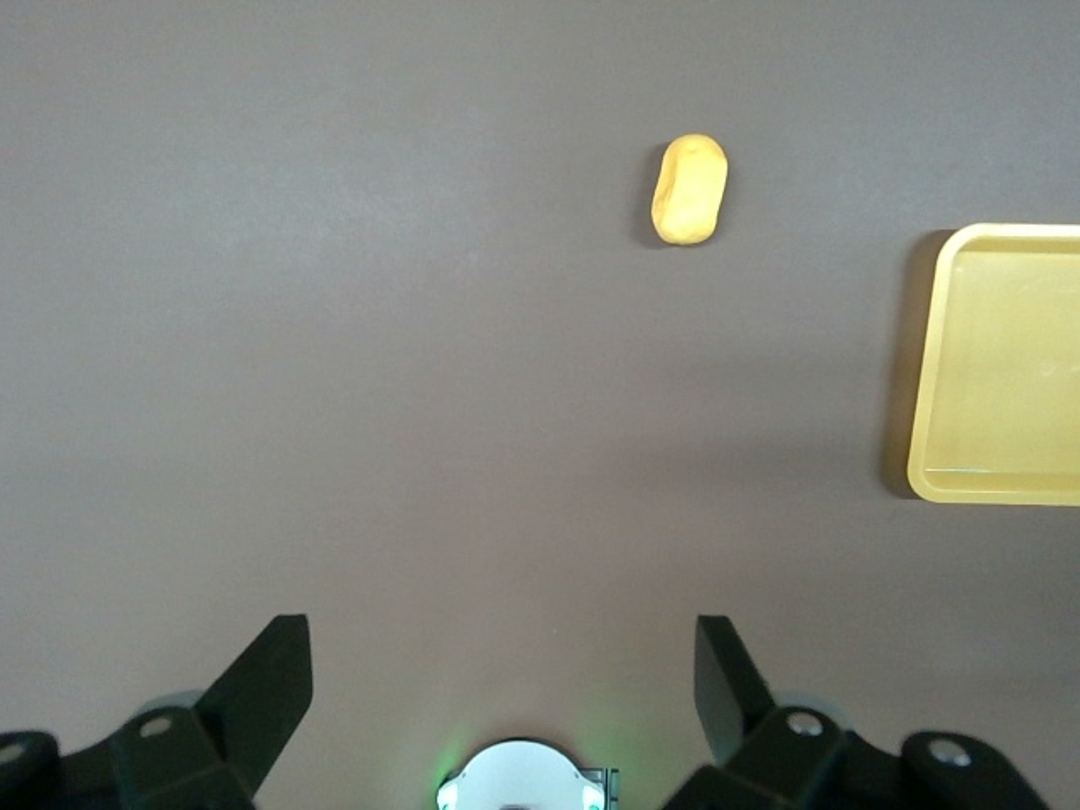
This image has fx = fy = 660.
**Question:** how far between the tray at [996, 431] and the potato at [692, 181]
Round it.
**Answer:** 0.38 m.

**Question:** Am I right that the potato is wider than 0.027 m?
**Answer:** Yep.

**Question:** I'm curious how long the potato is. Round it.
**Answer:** 0.09 m.

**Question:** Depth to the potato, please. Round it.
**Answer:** 0.54 m.

